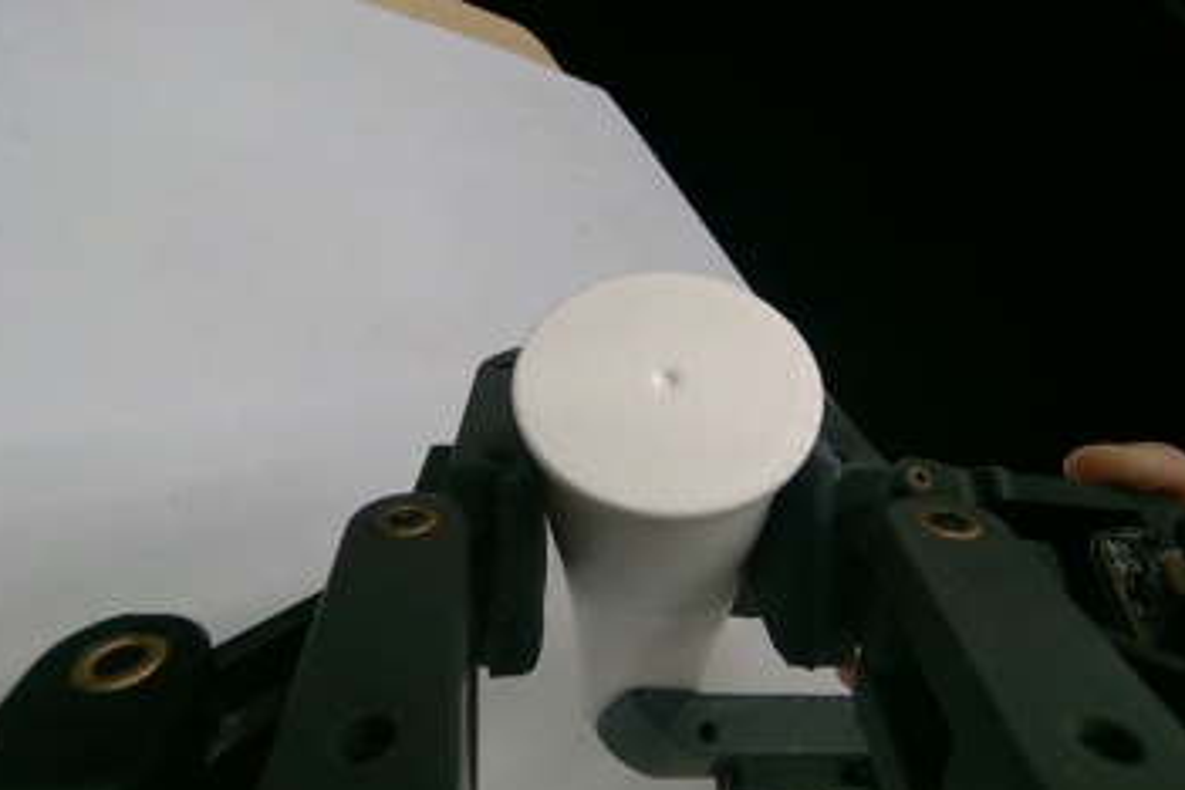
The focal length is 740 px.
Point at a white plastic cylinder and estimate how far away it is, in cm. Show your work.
Pixel: (666, 369)
Edges: (549, 511), (808, 450)
Size in pixels = √((808 - 549)² + (511 - 450)²) = 266 px
Actual size ≈ 3.0 cm
Depth = focal length · actual size / size in pixels = 740 · 3.0 / 266 = 8.3 cm
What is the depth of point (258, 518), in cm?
20.3
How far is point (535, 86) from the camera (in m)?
0.488
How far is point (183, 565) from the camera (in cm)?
18.4
